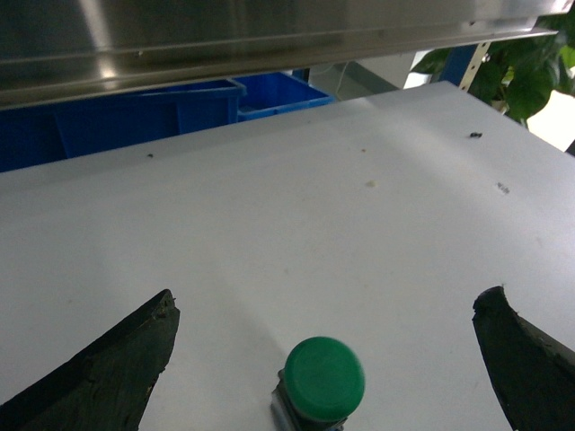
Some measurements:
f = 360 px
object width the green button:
3.6 centimetres
